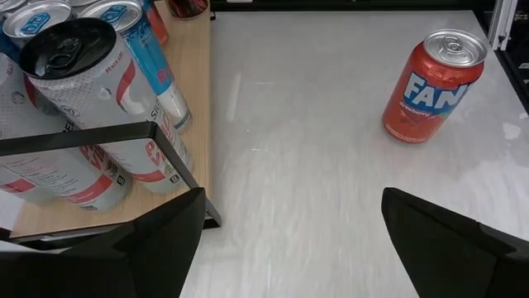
the red can at (443,69) sideways distance from gripper: 15 centimeters to the right
finger-to-silver-topped can at (46,12) gap: 26 centimeters
fingers to the red can at (443,69) forward along the tool axis: 16 centimeters
